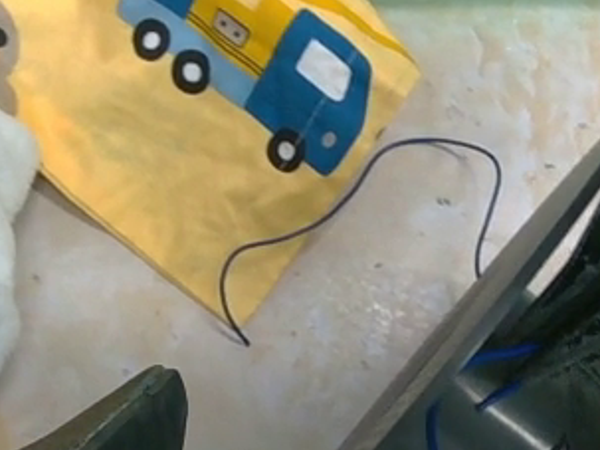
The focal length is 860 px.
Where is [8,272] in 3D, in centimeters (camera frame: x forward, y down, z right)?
(33.0, 1.8, -10.8)

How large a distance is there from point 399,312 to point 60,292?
0.144 metres

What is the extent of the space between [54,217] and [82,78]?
61 mm

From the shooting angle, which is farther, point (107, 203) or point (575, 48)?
point (575, 48)

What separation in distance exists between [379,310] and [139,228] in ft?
0.357

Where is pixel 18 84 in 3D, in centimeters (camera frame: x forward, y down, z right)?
(38.0, -5.9, -11.9)

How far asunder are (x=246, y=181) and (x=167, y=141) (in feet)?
0.131

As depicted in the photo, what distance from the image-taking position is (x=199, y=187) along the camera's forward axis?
1.220ft

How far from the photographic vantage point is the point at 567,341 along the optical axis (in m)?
0.185

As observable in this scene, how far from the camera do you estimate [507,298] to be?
7.46 inches

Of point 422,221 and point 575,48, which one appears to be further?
point 575,48

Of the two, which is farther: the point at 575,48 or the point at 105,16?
the point at 575,48

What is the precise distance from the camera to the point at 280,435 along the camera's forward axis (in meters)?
0.352

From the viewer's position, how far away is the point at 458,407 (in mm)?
230

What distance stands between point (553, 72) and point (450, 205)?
9.2 cm

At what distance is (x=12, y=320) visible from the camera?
32.0 centimetres

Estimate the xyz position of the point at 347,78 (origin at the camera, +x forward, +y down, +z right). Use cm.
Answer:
(35.2, -5.9, 2.0)

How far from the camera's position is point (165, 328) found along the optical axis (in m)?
0.364

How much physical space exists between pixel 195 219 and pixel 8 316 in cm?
8.8

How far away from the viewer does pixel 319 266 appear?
1.241ft

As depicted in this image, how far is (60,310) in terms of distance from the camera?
14.30 inches
